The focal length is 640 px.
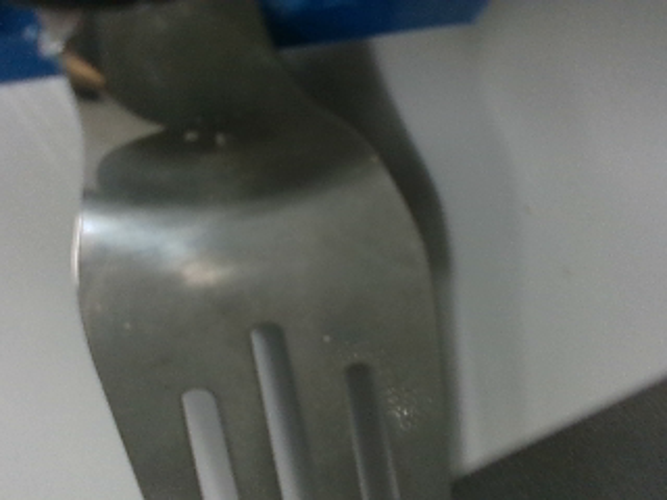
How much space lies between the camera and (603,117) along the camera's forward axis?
0.288 feet

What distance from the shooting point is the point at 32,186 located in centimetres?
7.9

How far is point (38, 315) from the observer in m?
0.089

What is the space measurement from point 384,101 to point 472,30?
0.045 feet

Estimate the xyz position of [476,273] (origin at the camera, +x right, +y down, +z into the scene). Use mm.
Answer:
(20, 4, 97)

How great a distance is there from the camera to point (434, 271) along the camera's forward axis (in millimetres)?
95

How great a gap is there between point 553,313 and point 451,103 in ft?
0.131

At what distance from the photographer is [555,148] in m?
0.089

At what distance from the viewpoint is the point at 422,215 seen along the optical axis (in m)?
0.091

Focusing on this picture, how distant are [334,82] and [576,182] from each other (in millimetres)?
38

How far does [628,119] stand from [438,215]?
0.029 m

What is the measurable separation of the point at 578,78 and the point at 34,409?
0.297ft

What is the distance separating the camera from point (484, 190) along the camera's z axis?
9.1 centimetres

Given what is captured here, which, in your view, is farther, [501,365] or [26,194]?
[501,365]

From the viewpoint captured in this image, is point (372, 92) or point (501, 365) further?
point (501, 365)

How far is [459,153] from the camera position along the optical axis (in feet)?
0.287

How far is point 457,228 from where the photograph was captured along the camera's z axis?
3.66 inches

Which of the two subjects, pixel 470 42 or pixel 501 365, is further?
pixel 501 365

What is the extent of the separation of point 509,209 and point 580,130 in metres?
0.014

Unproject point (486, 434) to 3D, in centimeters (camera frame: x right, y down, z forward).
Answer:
(2.5, 3.3, 11.3)

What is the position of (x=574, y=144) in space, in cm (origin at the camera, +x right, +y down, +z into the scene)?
(3.2, -1.4, 8.9)
